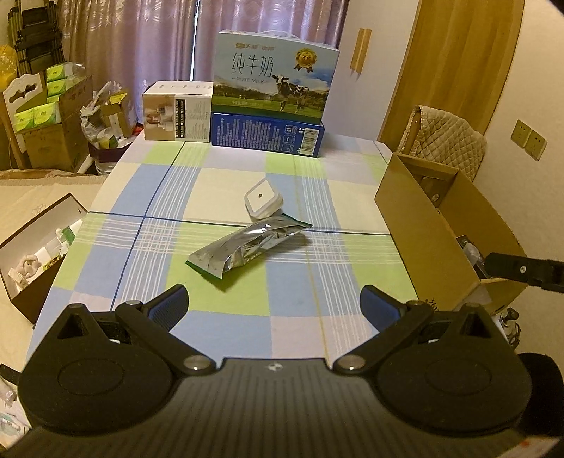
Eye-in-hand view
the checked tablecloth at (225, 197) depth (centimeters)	52
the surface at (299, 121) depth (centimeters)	62
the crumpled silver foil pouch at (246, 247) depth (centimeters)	38
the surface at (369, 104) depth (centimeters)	93
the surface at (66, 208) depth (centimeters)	65
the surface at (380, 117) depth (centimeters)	85
